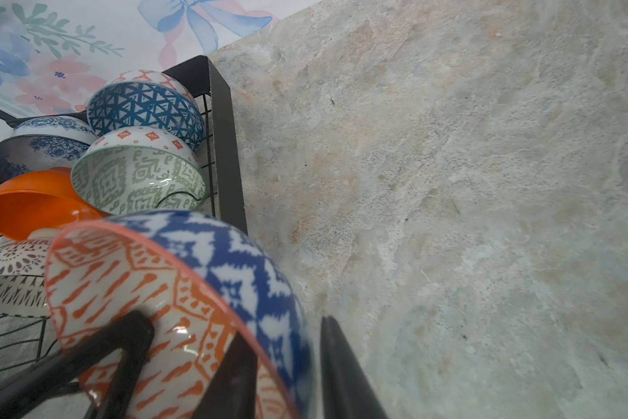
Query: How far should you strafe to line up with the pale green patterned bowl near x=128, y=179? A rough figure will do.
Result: Left: 17 cm
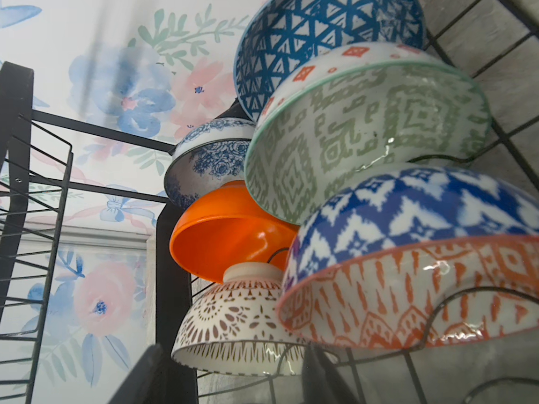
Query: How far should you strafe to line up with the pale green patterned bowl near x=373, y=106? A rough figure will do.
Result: Right: 9 cm
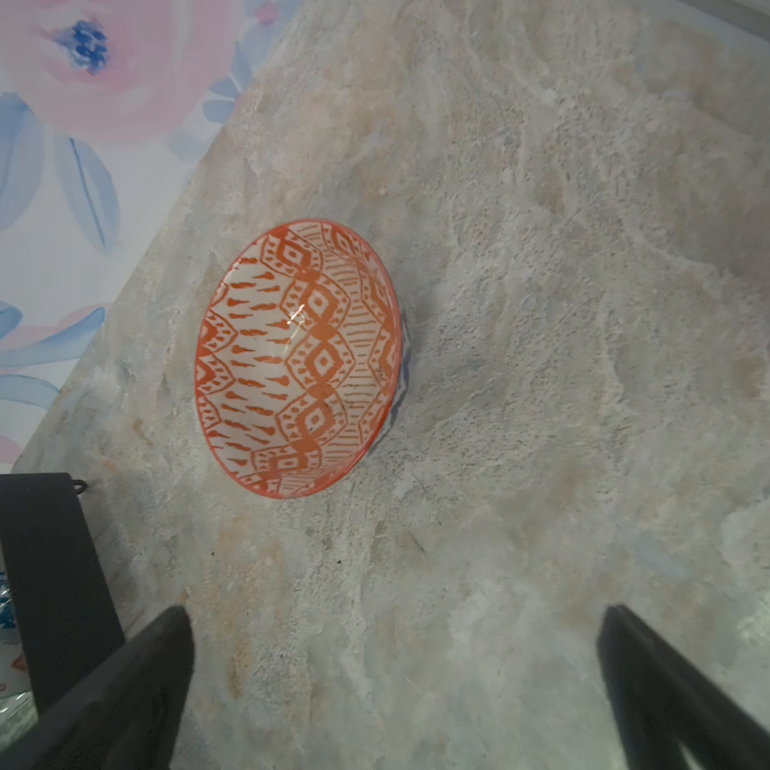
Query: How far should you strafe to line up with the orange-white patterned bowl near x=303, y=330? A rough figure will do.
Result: Left: 5 cm
